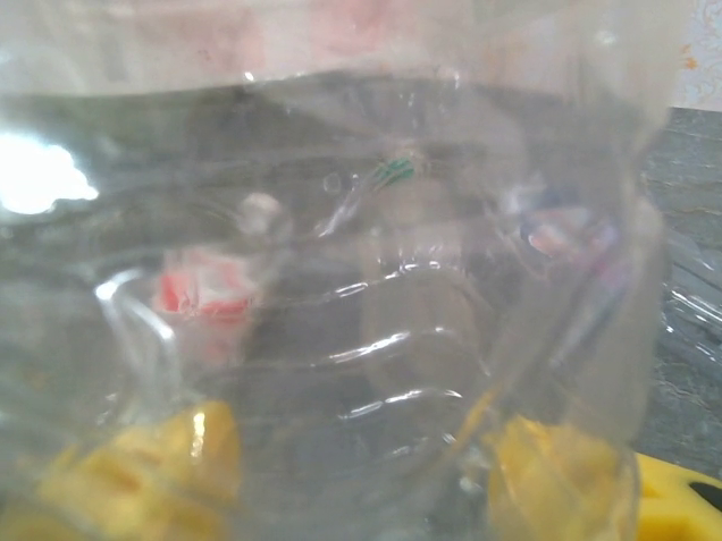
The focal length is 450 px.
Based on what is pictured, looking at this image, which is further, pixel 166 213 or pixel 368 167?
pixel 368 167

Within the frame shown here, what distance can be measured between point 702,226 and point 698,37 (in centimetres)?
17.1

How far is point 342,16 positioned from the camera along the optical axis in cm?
52.2

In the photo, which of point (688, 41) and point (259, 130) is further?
point (259, 130)

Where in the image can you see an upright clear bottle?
(361, 328)

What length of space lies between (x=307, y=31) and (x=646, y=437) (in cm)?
51.3

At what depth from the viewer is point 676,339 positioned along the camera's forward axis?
0.250m

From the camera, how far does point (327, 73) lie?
1.742 feet

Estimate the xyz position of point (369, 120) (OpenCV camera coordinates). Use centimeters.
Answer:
(1.0, -17.8, 52.4)

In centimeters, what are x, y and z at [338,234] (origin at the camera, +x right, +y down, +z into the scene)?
(-2.1, -3.5, 43.1)

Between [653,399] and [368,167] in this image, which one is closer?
[653,399]

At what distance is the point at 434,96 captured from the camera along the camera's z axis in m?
0.540

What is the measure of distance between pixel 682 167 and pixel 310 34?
409 millimetres

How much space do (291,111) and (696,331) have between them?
17.48 inches

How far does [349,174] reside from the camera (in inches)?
18.93

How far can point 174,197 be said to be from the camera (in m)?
0.456

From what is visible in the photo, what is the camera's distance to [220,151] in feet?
1.642

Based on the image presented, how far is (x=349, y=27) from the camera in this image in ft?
1.729
